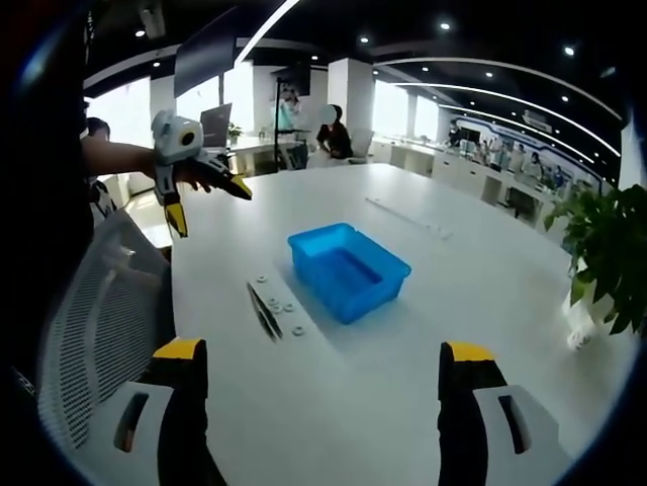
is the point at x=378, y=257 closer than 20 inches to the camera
yep
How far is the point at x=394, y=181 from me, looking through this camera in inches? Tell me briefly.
I'd estimate 35.3 inches.
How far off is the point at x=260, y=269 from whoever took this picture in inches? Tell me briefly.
Roughly 14.0 inches from the viewpoint.
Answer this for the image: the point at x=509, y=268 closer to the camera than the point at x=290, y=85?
yep
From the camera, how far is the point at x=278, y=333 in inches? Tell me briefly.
Its depth is about 9.8 inches.
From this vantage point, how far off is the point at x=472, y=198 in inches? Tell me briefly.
The point at x=472, y=198 sits about 32.2 inches away.
